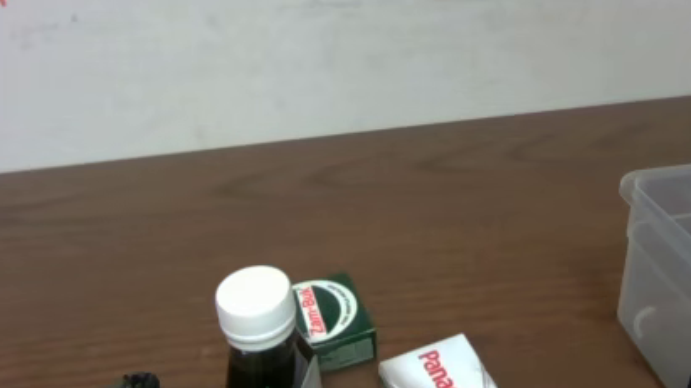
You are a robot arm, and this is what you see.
Question: Could you tell me how far apart pixel 553,41 and pixel 362,220 really are? Measure in mm. A rough figure will do. Number only.
Answer: 328

Question: Say the depth of pixel 365,141. Measure in mm. A rough figure will do. Number only.
Answer: 608

Question: Which would the camera see as farther away: pixel 431,108 or pixel 653,269?
Answer: pixel 431,108

Question: How far does the camera sit from pixel 606,195? Measure in mm. A rough figure will do. Number only.
Answer: 465

Question: Calculate the distance from pixel 431,108 to pixel 365,141. Measure in mm. A rough figure will do. Number only.
Answer: 87

Question: how far is it pixel 653,269 to pixel 606,195
Measure in mm. A rough figure will do. Number only.
Answer: 217

